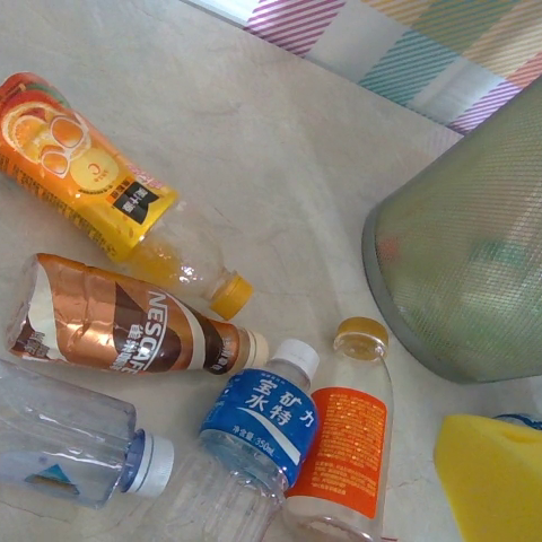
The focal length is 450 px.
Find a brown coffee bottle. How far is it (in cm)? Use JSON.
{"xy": [127, 328], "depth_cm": 23.9}
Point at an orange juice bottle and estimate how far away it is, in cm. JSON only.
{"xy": [70, 169], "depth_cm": 26.5}
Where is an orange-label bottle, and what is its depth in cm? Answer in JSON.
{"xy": [340, 453], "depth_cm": 26.9}
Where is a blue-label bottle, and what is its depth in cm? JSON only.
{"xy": [255, 424], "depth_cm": 24.7}
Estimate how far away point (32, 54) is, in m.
0.354
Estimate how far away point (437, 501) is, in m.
0.357
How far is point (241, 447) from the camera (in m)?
0.244
